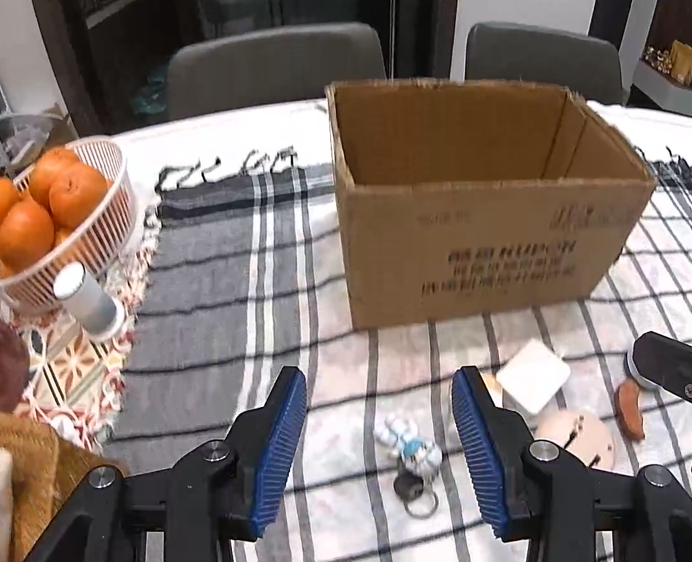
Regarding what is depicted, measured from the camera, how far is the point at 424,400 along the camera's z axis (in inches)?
11.51

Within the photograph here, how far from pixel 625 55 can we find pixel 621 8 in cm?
38.0

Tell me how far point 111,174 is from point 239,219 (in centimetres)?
21.3

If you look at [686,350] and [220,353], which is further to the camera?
[220,353]

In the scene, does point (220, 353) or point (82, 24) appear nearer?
point (220, 353)

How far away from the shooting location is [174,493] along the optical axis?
6.7 centimetres

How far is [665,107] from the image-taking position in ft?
5.78

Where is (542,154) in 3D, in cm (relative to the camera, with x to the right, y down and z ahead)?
(20.3, -13.3, 36.3)

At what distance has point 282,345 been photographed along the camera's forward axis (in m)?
0.33

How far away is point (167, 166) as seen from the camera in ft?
1.65

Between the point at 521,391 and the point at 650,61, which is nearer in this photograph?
the point at 521,391

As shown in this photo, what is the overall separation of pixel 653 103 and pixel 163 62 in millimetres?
3173

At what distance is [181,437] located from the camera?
0.922 feet

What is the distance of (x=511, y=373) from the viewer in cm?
27.7

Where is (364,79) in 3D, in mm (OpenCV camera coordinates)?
(25, -329, 590)

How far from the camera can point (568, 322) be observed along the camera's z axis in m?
0.32

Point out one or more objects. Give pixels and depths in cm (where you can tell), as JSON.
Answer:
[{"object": "keyring", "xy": [415, 488]}, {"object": "basket", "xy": [108, 205], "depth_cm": 36.4}]

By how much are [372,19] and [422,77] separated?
32.8 centimetres
